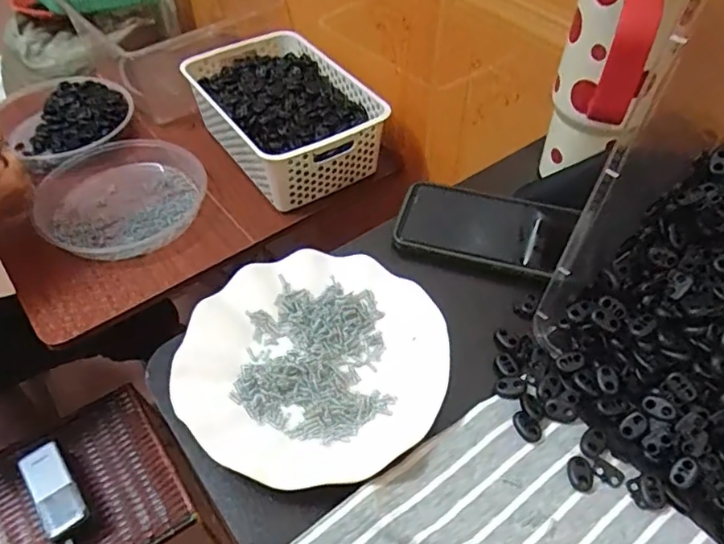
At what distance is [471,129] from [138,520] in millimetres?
681

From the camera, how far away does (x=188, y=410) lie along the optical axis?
363mm

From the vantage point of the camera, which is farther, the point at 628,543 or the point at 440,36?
the point at 440,36

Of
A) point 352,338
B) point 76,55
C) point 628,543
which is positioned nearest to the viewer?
point 628,543

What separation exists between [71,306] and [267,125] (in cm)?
35.9

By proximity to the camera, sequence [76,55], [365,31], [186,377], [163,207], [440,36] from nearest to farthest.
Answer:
[186,377] < [440,36] < [163,207] < [365,31] < [76,55]

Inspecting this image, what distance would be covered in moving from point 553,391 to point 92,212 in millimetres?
712

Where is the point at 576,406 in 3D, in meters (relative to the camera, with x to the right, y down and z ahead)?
(0.146, 0.092, 0.387)

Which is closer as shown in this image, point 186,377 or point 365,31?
point 186,377

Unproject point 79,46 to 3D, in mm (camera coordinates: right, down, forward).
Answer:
(-613, -489, 1231)

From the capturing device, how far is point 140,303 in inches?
28.81

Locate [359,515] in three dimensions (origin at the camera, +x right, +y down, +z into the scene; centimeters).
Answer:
(-0.2, 14.4, 33.6)

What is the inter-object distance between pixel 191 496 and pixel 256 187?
0.445 metres

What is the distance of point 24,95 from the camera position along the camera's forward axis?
1008mm

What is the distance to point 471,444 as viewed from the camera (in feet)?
1.219

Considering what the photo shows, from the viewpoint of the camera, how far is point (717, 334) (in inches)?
14.07

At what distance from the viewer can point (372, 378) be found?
1.327ft

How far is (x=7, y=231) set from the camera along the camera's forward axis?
77.1 cm

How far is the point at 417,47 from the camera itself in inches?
30.79

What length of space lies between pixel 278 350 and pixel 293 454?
8.4 cm

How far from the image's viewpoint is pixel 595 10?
423 mm

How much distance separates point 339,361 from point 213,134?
62.7 cm

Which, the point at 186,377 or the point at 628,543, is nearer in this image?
the point at 628,543
